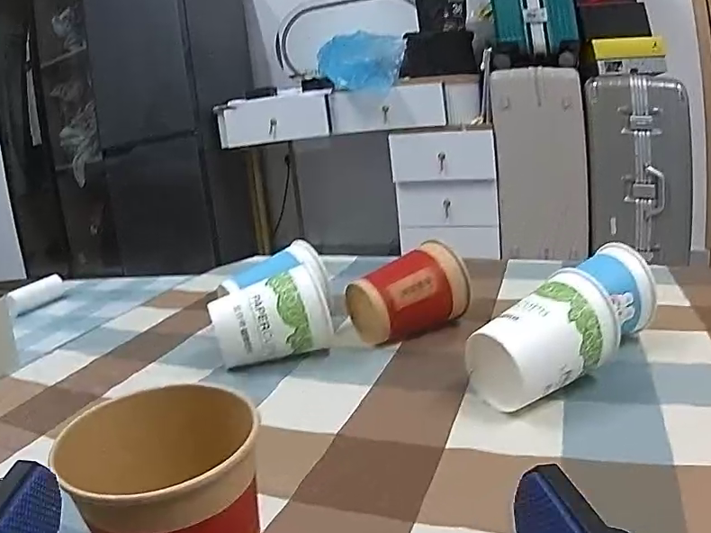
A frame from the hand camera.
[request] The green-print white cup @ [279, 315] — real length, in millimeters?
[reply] 87 mm end to end.
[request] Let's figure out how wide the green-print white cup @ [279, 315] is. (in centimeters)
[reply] Somewhere near 6 cm.
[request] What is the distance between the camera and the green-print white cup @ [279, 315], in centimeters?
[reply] It's roughly 41 cm from the lens.
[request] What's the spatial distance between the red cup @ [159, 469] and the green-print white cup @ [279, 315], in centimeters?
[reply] I get 21 cm.
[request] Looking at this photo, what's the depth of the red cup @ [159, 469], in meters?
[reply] The depth is 0.22 m.
